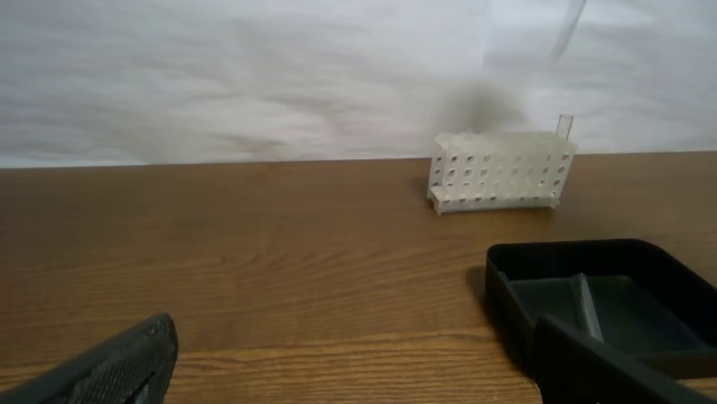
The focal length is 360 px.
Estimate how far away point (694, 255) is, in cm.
42.3
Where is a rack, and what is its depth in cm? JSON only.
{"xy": [500, 174], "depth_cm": 47.8}
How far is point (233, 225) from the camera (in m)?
0.461
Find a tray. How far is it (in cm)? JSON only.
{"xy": [593, 303], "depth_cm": 35.0}
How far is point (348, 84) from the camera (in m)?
0.582
